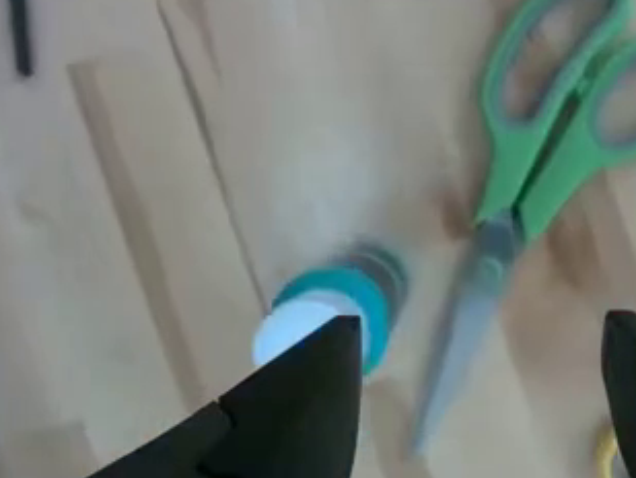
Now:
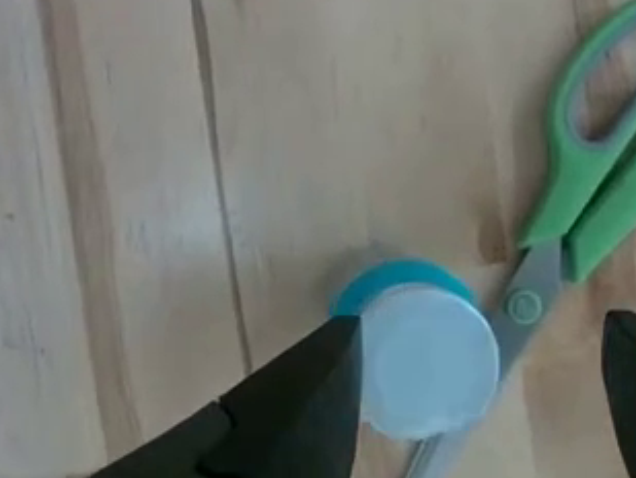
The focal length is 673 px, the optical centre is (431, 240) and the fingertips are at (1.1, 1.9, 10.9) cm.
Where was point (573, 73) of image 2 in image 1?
[494, 64]
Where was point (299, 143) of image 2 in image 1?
[284, 171]
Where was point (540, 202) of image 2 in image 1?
[486, 183]
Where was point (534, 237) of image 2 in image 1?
[484, 213]
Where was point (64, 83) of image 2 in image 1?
[108, 159]
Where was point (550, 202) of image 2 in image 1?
[492, 182]
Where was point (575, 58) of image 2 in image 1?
[495, 50]
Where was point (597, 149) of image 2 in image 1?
[527, 127]
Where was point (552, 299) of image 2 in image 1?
[512, 261]
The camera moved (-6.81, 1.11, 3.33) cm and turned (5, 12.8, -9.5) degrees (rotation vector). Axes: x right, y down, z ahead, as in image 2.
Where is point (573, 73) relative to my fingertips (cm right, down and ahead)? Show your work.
Match in image 1: (494, 64)
Lens distortion: small
Without the rotation = (494, 64) rotated by (-5, -12.8, 9.5) degrees = (367, 126)
Shift in x = 367 − 573 = -206 px
Pixels from centre = 367 − 431 = -64 px
Depth = (focal length × move right − pixels from centre × move ahead) ÷ shift = (673 × (-6.81) − (-64) × 3.33) ÷ (-206) = (-4583.13 − (-213.12)) ÷ (-206) = -4370.01 ÷ (-206) = 21.2 cm
Right of the camera = (x − centre x) × depth ÷ focal length = (573 − 431) × 21.2 ÷ 673 = 4.5 cm
Down from the camera = (y − centre y) × depth ÷ focal length = (73 − 240) × 21.2 ÷ 673 = -5.3 cm
Offset = (right, down, depth) − fingertips = (4.5, -5.3, 21.2) − (1.1, 1.9, 10.9) = (3.4, -7.2, 10.3) cm
Would closing now pinch that exact spot? no
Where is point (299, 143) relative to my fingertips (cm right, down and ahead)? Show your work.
Match in image 1: (284, 171)
Lens distortion: small
Without the rotation = (284, 171) rotated by (-5, -12.8, 9.5) degrees = (128, 189)
Shift in x = 128 − 299 = -171 px
Pixels from centre = 128 − 431 = -303 px
Depth = (focal length × move right − pixels from centre × move ahead) ÷ shift = (673 × (-6.81) − (-303) × 3.33) ÷ (-171) = (-4583.13 − (-1008.99)) ÷ (-171) = -3574.14 ÷ (-171) = 20.9 cm
Right of the camera = (x − centre x) × depth ÷ focal length = (299 − 431) × 20.9 ÷ 673 = -4.1 cm
Down from the camera = (y − centre y) × depth ÷ focal length = (143 − 240) × 20.9 ÷ 673 = -3.0 cm
Offset = (right, down, depth) − fingertips = (-4.1, -3.0, 20.9) − (1.1, 1.9, 10.9) = (-5.2, -4.9, 10.0) cm
Would closing now pinch that exact spot? no
